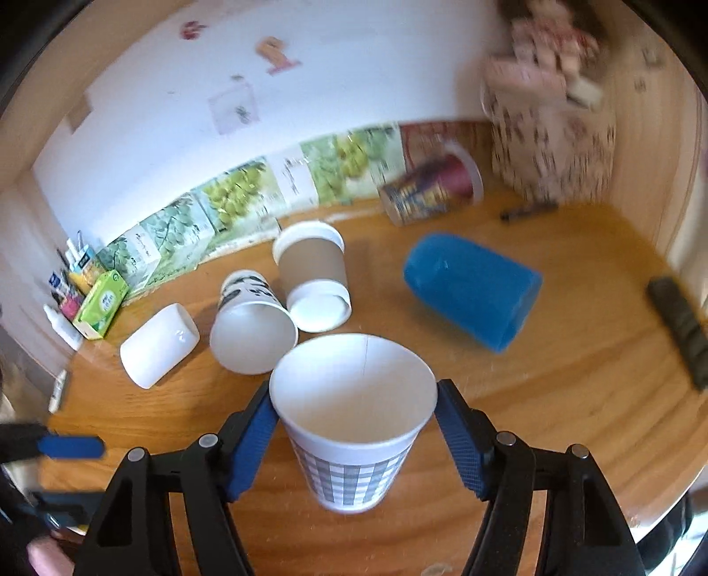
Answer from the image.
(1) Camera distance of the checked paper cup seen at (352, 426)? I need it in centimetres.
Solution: 8.9 cm
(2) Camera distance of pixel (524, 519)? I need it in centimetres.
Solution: 4.2 cm
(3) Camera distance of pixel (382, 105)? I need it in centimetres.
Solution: 32.7 cm
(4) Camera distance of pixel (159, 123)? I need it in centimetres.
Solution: 27.9 cm
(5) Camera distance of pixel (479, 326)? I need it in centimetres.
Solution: 18.1 cm
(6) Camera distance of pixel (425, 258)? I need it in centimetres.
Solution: 21.3 cm
